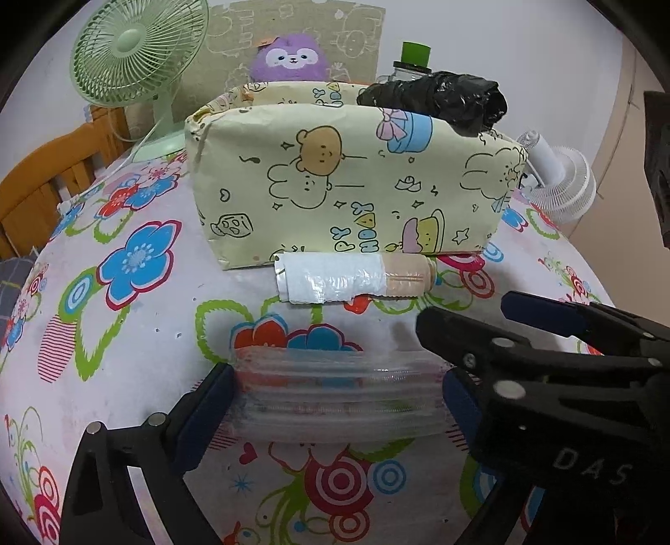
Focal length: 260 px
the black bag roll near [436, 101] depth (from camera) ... 96 mm.
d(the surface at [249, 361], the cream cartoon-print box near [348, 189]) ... 96 mm.
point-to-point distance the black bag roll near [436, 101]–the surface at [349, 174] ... 62 mm.
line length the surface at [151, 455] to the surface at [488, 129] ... 200 mm.
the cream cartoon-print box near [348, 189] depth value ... 118 mm.
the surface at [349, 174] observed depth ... 111 mm.
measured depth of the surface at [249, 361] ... 117 mm.
